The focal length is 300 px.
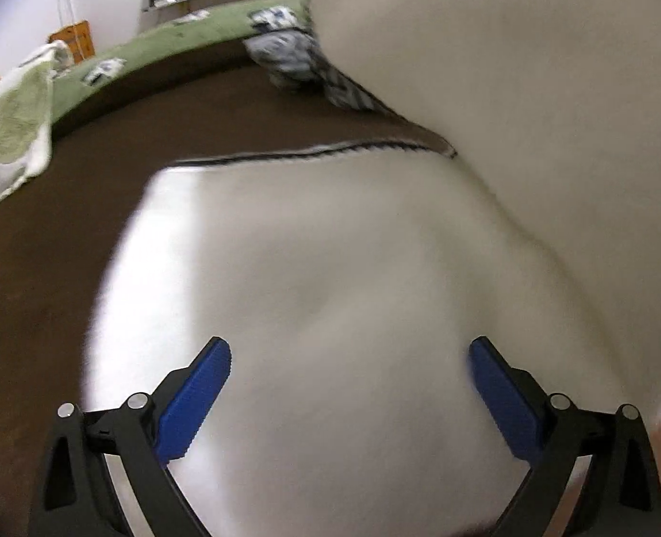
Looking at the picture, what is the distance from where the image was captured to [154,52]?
15.85 inches

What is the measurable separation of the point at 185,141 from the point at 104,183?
12.2 centimetres

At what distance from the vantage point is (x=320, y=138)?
11.75 inches

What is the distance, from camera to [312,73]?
0.351 metres

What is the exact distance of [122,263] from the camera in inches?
7.13

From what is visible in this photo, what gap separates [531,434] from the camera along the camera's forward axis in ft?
0.190

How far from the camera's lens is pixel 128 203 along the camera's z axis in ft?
0.828

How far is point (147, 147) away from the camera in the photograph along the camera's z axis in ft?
1.051

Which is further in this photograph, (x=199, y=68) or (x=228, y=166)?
(x=199, y=68)

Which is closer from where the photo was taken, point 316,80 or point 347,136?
point 347,136

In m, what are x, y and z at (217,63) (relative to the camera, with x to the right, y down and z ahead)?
(-0.238, -0.413, 0.460)

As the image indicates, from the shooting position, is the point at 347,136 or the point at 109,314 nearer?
the point at 109,314

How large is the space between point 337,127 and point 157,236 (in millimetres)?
229

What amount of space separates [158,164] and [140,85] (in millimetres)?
352

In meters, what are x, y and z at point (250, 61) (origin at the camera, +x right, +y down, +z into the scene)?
(-0.171, -0.424, 0.482)

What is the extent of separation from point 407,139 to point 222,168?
197 mm

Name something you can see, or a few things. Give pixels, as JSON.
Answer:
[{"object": "white fluffy garment", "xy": [324, 286]}, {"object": "brown bedspread", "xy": [32, 276]}]

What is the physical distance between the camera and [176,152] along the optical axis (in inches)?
11.90
